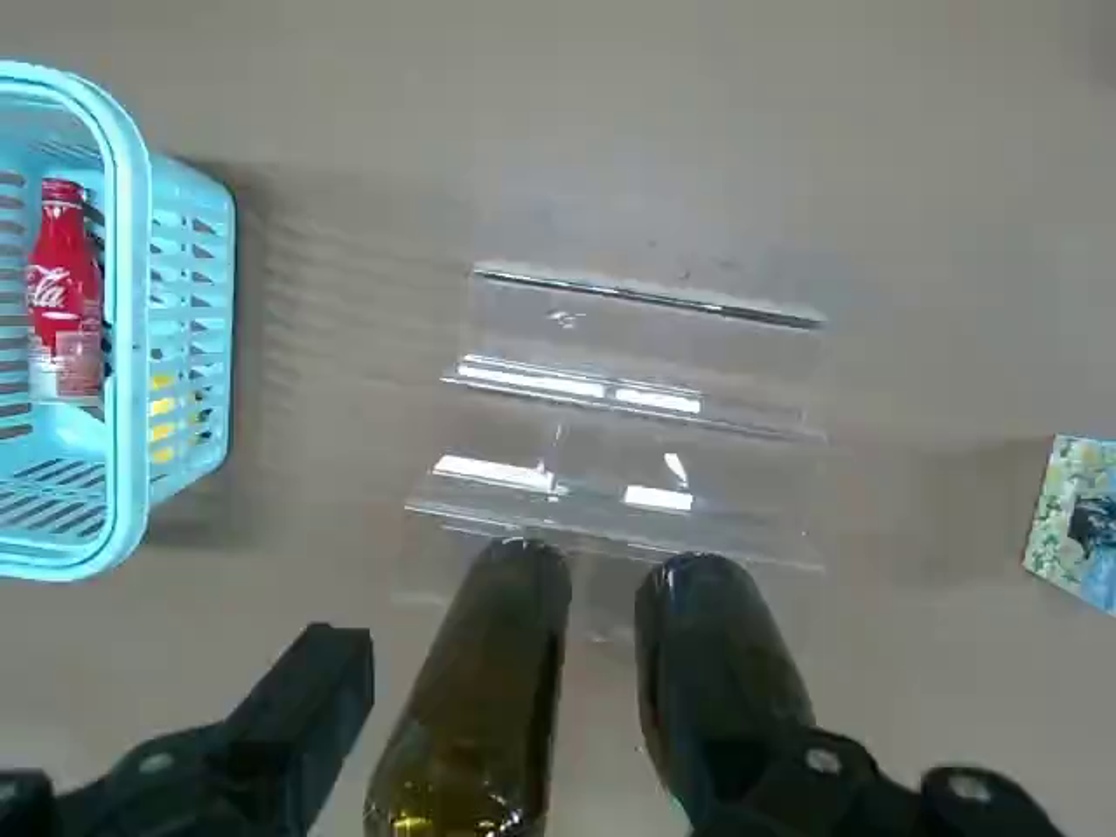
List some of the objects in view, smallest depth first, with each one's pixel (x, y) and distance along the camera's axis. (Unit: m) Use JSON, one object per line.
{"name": "dark glass bottle", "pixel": [468, 752], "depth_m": 0.260}
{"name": "yellow object", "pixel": [159, 407], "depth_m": 0.487}
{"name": "floral picture card", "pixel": [1071, 544], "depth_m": 0.535}
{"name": "light blue plastic basket", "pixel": [79, 489], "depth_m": 0.546}
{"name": "red Coca-Cola bottle", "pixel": [63, 276], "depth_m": 0.547}

